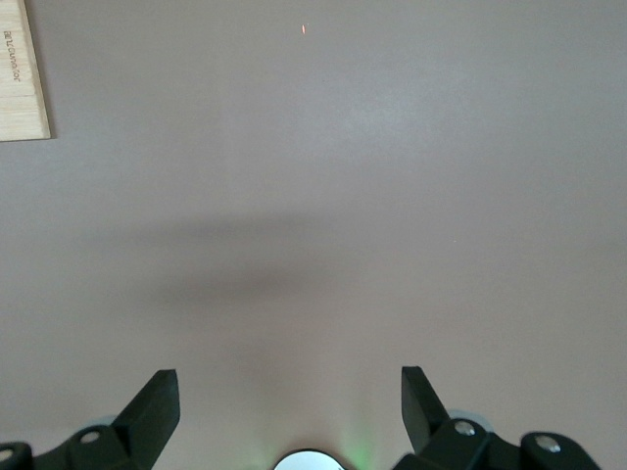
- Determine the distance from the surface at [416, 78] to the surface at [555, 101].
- 22 centimeters.
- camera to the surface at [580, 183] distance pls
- 61 centimeters.
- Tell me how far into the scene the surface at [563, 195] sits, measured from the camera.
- 61 centimeters.
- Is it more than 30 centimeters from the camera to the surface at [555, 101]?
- Yes.
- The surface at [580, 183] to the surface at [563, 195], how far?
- 3 centimeters.
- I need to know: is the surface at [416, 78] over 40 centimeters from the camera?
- Yes.
